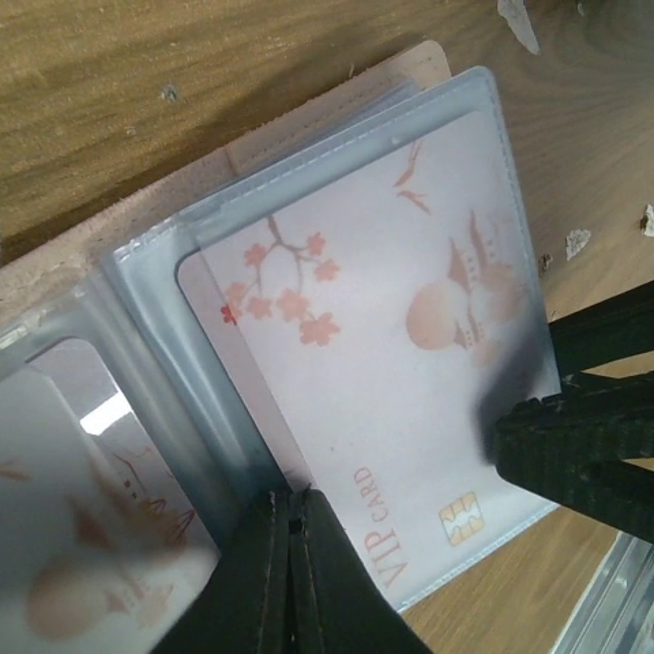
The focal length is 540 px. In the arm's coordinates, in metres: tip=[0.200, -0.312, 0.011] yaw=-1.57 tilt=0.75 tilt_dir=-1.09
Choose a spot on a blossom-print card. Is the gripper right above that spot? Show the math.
Blossom-print card: at (379, 300)
Where the gripper would land: (269, 512)
Offset right in the picture: about 0.010 m
Offset up in the picture: about 0.040 m
Picture right, in the arm's axes = (cos(yaw), sin(yaw)) = (cos(-1.57), sin(-1.57)) = (0.001, -1.000)
Picture up, in the arm's axes = (-sin(yaw), cos(yaw)) = (1.000, 0.001)
Move = offset right * picture right + offset up * picture up = 0.010 * (0.001, -1.000) + 0.040 * (1.000, 0.001) = (0.040, -0.010) m
New position = tip + move = (0.200, -0.312) + (0.040, -0.010) = (0.240, -0.322) m
Distance to move = sqrt(0.040^2 + (-0.010)^2) = 0.041 m
Lined up (within 0.02 m)? 0.041 >= 0.02, so no
